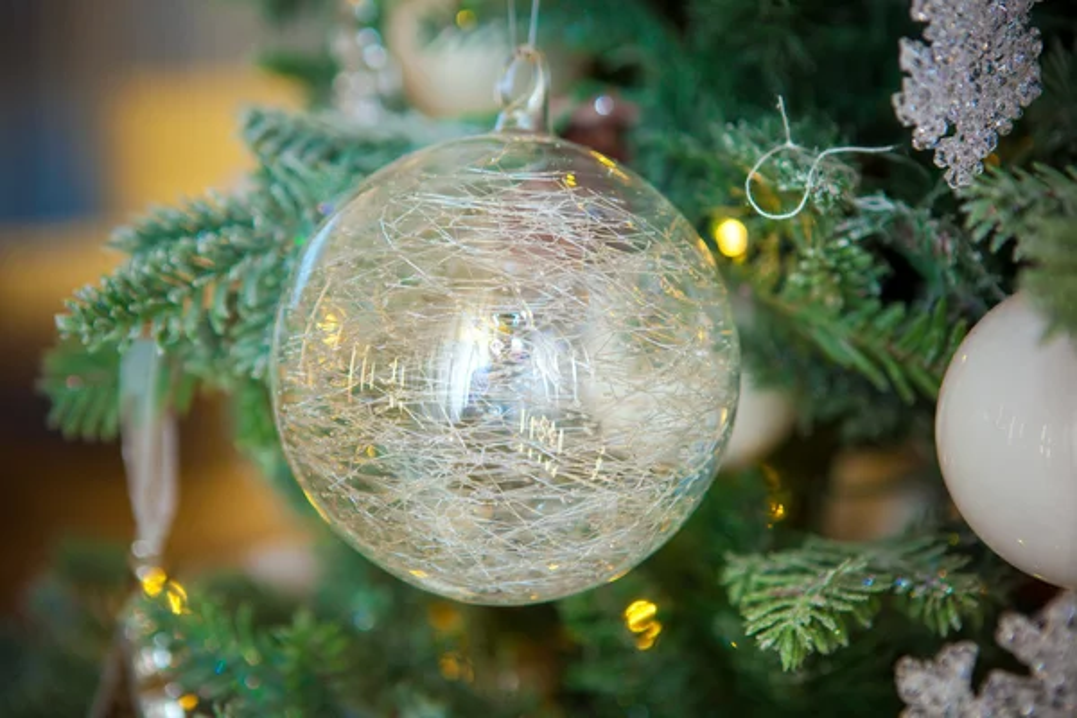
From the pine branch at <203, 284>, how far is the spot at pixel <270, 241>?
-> 17 millimetres
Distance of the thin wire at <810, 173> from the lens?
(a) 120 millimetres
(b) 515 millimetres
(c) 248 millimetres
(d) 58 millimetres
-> (c) 248 millimetres
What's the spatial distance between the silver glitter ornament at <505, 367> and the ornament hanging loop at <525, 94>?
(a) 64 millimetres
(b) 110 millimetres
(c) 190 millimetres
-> (a) 64 millimetres
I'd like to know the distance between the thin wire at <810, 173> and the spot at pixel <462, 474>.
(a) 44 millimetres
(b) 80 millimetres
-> (b) 80 millimetres
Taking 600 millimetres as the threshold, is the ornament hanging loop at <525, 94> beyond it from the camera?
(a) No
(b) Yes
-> (a) No
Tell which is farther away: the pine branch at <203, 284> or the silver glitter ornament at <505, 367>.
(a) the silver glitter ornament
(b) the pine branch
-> (b) the pine branch
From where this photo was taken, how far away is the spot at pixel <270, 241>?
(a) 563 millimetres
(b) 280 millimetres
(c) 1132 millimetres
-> (b) 280 millimetres
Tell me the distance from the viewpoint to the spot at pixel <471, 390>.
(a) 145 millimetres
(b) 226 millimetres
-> (b) 226 millimetres
